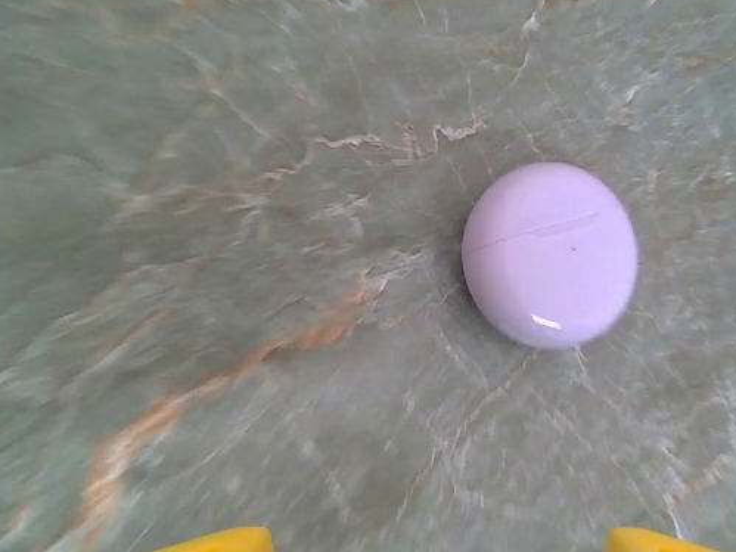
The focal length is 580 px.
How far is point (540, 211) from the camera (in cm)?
14.8
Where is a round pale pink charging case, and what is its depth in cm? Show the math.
Location: (549, 242)
Opposite edges: (509, 173), (591, 338)
Size in the image = √((591 − 509)² + (338 − 173)²) = 184 px
Physical size ≈ 4.8 cm
Distance = focal length × physical size ÷ size in the image = 580 × 4.8 ÷ 184 = 15.1 cm
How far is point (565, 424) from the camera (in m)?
0.169
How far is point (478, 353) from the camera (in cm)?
16.1
